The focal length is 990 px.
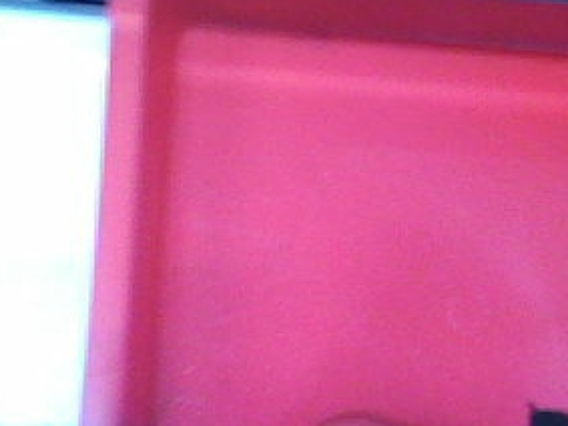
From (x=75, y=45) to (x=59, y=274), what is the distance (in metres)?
0.088

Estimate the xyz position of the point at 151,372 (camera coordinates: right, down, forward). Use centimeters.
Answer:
(-4.6, 5.5, 33.7)

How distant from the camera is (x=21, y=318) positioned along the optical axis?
1.118 feet

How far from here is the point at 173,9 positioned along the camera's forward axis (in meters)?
0.357

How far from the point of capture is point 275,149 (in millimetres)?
368

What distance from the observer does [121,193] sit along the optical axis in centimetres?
32.7

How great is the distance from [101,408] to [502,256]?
0.513 ft

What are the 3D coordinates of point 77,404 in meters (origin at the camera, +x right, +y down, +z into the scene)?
(-0.071, 0.066, 0.336)

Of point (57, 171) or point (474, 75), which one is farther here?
point (474, 75)

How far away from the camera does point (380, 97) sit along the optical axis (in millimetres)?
377

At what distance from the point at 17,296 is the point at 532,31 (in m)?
0.209

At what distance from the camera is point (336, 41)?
0.379 metres

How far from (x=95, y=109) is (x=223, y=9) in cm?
6.0

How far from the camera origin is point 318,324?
1.157 ft

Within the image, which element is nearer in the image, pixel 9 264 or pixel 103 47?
pixel 9 264

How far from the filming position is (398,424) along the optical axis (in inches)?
13.65

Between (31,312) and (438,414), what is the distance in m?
0.147

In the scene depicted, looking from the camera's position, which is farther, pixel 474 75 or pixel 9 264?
pixel 474 75

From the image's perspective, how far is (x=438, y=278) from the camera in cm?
36.3

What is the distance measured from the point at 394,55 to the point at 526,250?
0.088 meters

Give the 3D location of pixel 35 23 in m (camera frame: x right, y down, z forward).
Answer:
(-0.094, -0.072, 0.370)
